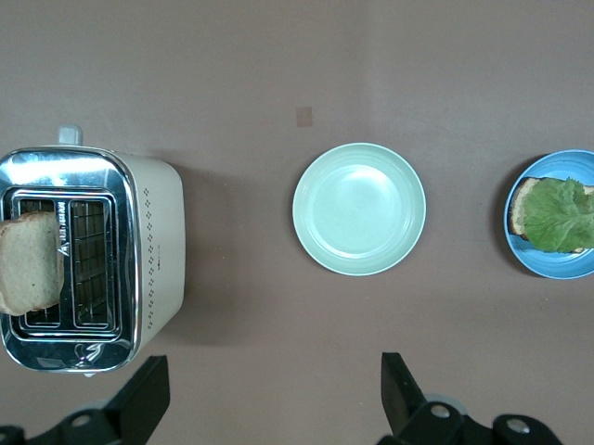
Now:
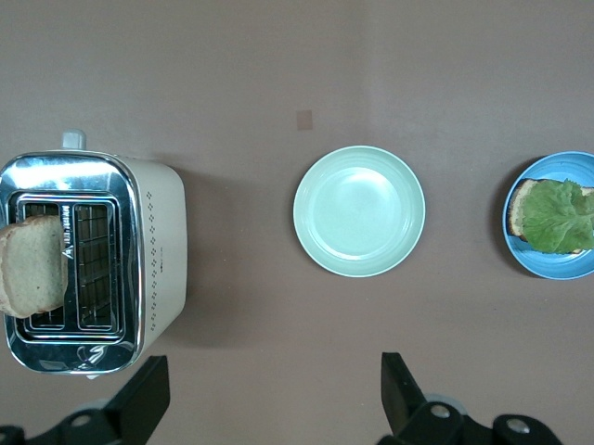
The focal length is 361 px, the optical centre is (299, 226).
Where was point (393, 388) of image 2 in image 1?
on the gripper
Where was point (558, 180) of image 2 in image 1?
[560, 178]
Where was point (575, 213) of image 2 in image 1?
[578, 212]
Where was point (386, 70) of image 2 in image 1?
[387, 67]
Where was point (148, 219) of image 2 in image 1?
[146, 216]
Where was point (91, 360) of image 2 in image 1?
[89, 358]
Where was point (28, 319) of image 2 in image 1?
[23, 316]
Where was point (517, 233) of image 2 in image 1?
[518, 232]
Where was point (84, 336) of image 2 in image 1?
[81, 334]
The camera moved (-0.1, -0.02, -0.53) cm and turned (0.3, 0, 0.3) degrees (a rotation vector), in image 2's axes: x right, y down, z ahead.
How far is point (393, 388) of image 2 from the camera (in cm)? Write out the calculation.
Same point in image 1: it moves with the camera, so can't triangulate
Depth by eye ≈ 12.9 cm
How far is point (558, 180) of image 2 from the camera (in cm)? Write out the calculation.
Same point in image 1: (560, 178)
Lens distortion: small
Corrected for the turn = (560, 178) rotated by (-0.3, 0, -0.3) degrees = (560, 179)
Parallax in x = 560 - 558 = 2 px, too small to triangulate
Depth by eye ≈ 55.8 cm
